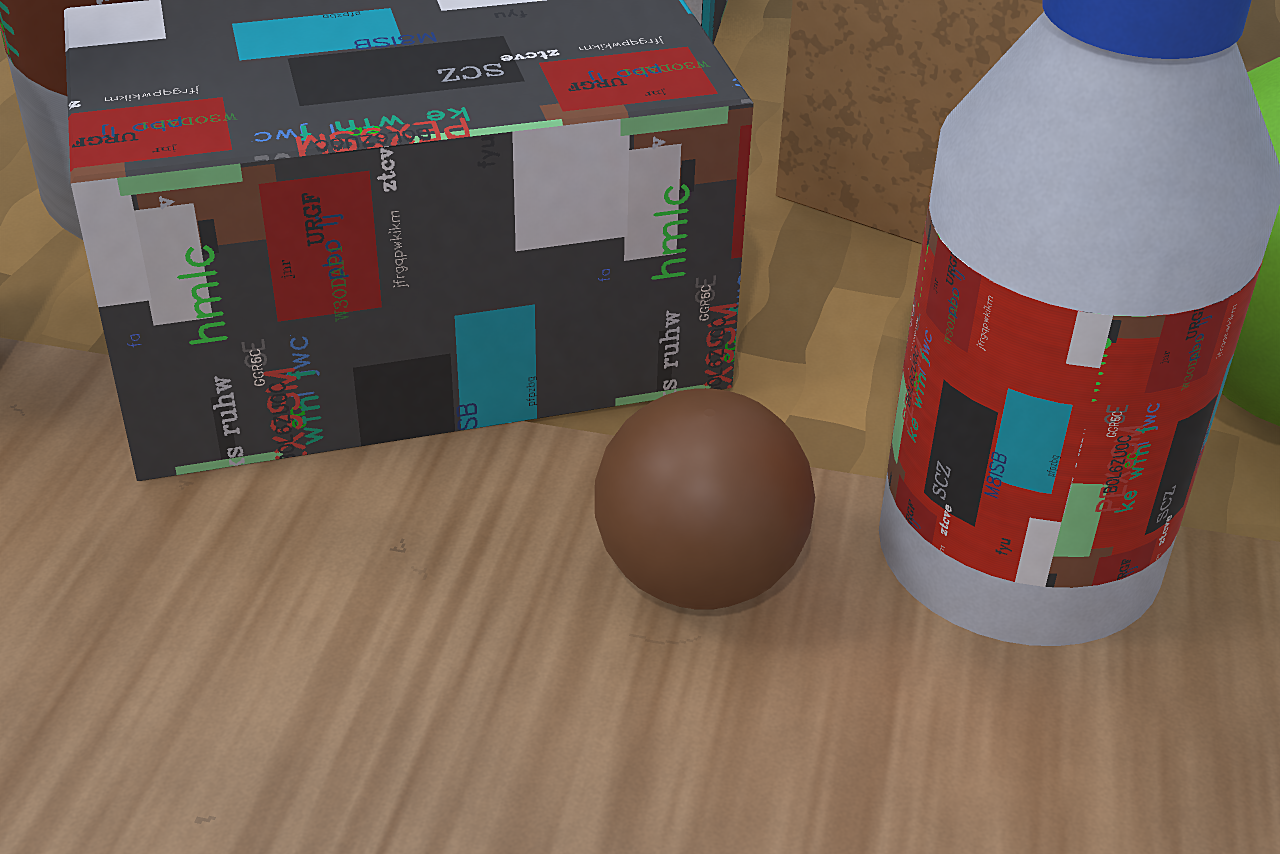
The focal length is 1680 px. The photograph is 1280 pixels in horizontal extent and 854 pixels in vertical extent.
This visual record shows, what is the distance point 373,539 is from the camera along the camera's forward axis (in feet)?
1.054

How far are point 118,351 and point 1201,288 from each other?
19.1cm

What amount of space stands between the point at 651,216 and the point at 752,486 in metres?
0.068

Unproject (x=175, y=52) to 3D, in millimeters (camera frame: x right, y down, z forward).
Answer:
(-90, -72, 324)

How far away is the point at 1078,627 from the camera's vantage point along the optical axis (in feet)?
0.989

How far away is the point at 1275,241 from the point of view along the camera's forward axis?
1.026ft

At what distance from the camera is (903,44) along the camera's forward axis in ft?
1.247

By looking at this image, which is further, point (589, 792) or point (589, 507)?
point (589, 507)

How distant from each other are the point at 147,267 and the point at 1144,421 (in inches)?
6.91

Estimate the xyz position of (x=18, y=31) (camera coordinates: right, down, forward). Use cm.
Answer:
(-13.8, -8.8, 37.1)

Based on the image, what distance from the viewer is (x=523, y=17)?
33.9cm

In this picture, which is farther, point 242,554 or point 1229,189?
point 242,554

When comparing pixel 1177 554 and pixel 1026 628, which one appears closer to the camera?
pixel 1026 628

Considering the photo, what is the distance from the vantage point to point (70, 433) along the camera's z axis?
343 millimetres

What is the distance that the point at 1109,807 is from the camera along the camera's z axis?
276 millimetres

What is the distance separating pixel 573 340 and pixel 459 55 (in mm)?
60

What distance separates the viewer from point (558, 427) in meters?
0.349
